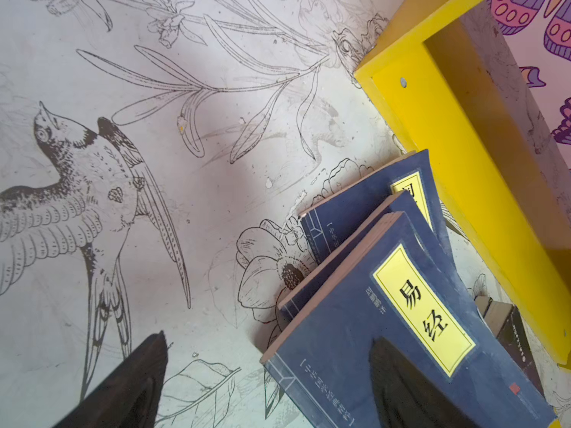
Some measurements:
Suppose the picture is rotated 180 degrees. Which side of the gripper would the navy book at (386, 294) then be on, left or right?
=> left
Going by the picture, should the navy book be shifted right or left to make it less off-centre?
=> left
